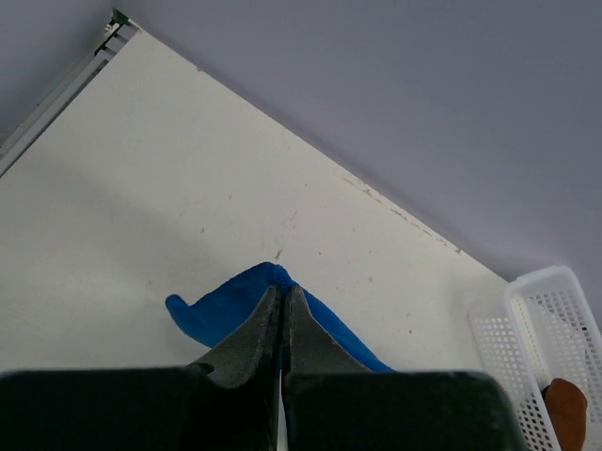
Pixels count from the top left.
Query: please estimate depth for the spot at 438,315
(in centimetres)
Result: 63 centimetres
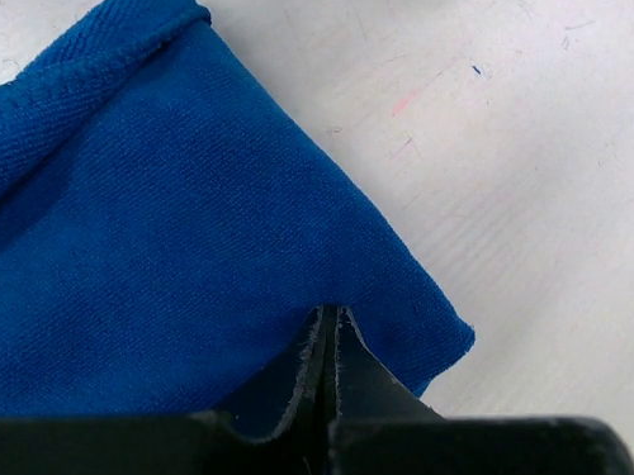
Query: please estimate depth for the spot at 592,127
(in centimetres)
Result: 19 centimetres
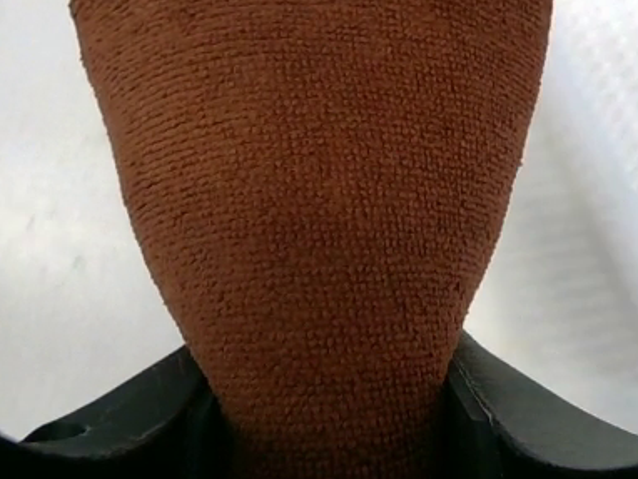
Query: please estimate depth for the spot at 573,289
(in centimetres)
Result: 34 centimetres
